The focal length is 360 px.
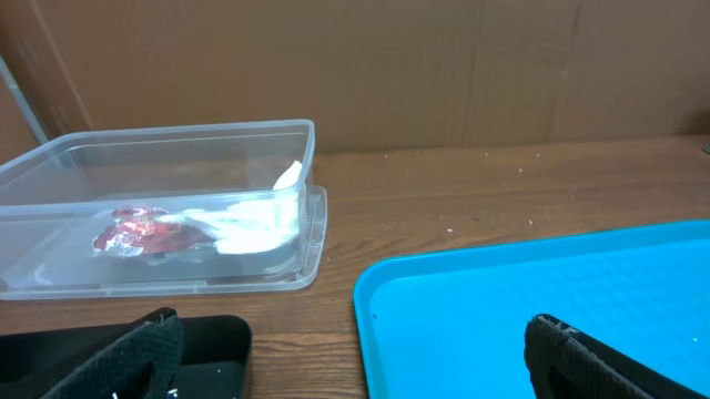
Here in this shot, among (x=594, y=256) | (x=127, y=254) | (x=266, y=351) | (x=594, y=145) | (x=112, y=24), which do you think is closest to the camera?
(x=266, y=351)

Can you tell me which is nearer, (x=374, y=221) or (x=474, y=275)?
(x=474, y=275)

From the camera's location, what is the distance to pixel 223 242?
0.323 meters

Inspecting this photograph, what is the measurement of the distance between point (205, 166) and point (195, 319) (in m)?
0.272

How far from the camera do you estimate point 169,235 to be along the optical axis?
31.5 cm

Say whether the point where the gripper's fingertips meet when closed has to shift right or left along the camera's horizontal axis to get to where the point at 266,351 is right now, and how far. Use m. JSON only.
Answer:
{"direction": "left", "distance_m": 0.070}

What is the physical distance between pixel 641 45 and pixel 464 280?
19.65 inches

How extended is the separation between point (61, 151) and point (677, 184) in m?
0.790

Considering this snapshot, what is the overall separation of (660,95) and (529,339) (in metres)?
0.696

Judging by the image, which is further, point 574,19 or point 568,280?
point 574,19

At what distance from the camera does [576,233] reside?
0.398 metres

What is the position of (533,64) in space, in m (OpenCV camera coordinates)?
(0.271, -0.210, 0.552)

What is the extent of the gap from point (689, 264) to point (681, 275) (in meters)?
0.024

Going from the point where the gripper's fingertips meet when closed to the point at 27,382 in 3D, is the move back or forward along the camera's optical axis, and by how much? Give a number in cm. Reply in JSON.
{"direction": "back", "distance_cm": 3.8}

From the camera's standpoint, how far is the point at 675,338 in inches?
10.76

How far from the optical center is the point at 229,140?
45.8 cm

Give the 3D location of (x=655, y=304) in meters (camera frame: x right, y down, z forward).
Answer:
(0.253, 0.088, 0.303)

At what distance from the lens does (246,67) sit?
552 millimetres

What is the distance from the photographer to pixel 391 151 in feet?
2.028

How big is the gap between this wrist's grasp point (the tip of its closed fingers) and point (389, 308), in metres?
0.229

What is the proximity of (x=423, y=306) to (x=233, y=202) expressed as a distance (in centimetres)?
18.4

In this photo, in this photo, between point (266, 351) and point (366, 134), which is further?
point (366, 134)

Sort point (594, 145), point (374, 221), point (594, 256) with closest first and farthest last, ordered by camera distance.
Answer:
point (594, 256) → point (374, 221) → point (594, 145)

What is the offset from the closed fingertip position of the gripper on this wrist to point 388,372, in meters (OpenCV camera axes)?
(0.024, 0.091, 0.165)

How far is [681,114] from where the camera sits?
601mm

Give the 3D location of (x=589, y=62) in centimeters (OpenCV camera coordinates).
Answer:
(36.0, -21.5, 55.3)

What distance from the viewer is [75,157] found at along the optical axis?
0.448 metres
